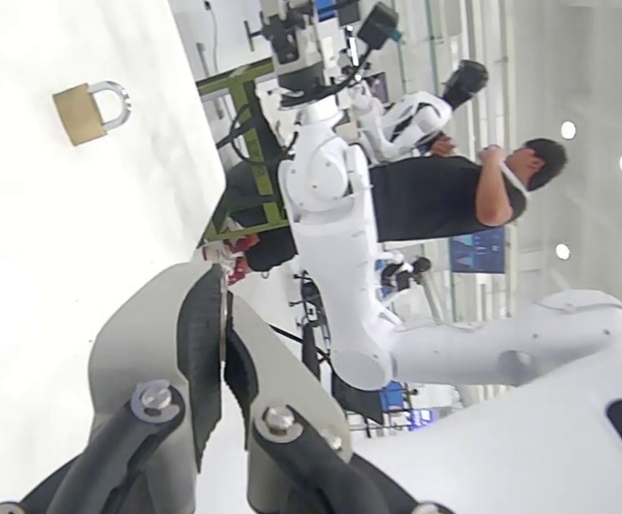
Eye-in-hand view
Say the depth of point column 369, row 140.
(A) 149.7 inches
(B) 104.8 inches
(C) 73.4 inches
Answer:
B
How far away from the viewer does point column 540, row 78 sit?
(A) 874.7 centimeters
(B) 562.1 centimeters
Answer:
B
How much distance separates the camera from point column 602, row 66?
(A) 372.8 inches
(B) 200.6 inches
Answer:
B
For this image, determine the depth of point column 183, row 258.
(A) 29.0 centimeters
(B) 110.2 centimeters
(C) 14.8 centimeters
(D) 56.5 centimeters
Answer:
D
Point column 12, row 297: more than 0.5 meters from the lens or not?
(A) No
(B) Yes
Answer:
A
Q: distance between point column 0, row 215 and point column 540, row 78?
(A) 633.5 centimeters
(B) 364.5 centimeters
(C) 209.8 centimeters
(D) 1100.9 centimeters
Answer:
A
